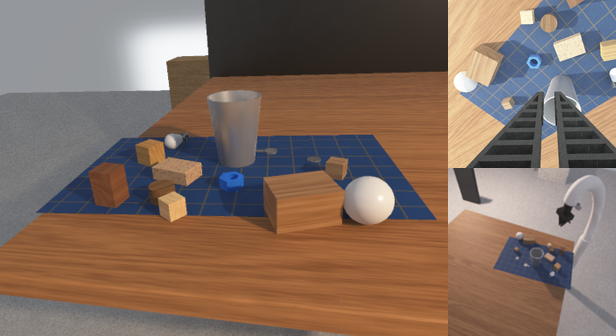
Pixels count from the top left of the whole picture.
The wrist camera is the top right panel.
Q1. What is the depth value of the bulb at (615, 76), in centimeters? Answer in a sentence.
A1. The bulb at (615, 76) appears at a camera distance of 38.2 cm.

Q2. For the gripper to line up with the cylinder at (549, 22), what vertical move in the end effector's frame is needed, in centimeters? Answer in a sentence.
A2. Relative to where the jaws point in the wrist view, the cylinder at (549, 22) is 1.4 cm up.

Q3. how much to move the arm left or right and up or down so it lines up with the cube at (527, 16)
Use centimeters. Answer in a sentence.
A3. Aligning the claw with the cube at (527, 16) in the gripper frame takes 4.4 cm to the left and 2.5 cm up.

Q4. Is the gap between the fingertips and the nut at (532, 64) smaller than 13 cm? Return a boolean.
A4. false

